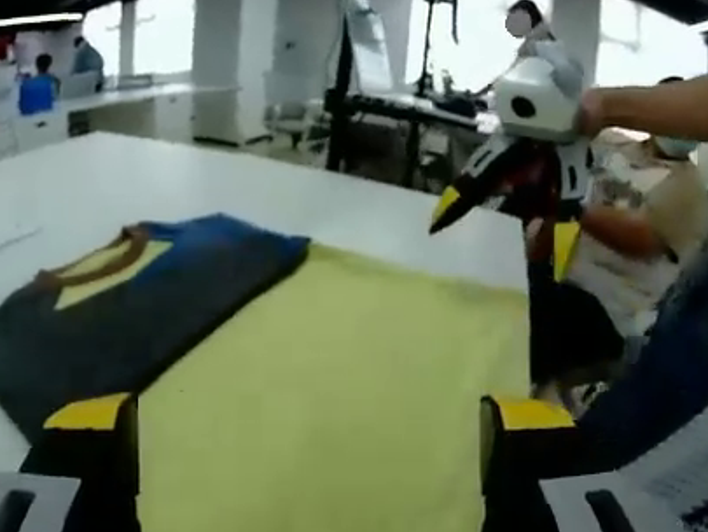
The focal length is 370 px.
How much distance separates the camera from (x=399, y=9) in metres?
3.81

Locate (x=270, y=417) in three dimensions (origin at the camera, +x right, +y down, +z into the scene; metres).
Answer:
(-0.049, 0.093, 0.208)

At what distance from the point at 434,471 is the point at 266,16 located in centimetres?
479.6

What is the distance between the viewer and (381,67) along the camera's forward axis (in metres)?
0.83

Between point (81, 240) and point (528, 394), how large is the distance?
482 millimetres

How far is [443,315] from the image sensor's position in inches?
12.82

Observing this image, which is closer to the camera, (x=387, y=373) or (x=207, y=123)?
(x=387, y=373)

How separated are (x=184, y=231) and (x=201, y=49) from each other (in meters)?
4.40

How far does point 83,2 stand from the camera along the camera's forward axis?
376.0 centimetres

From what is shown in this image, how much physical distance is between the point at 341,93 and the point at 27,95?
7.460ft

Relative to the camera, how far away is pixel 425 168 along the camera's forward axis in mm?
2381

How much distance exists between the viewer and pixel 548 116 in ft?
0.89

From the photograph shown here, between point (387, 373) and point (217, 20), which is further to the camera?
point (217, 20)

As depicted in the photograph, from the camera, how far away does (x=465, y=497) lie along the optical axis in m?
0.17

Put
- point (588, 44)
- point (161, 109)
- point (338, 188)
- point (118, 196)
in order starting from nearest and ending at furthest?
point (118, 196), point (338, 188), point (161, 109), point (588, 44)

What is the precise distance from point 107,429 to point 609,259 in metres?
1.01

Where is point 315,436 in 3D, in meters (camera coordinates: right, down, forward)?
(-0.020, 0.101, 0.202)

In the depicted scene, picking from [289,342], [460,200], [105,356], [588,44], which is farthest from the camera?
[588,44]

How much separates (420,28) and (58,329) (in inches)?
186.71

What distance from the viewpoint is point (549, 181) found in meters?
0.31

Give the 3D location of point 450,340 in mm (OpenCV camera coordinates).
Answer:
(81, 62, 298)

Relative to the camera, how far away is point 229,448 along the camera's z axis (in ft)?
0.60

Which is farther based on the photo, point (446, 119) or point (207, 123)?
point (207, 123)
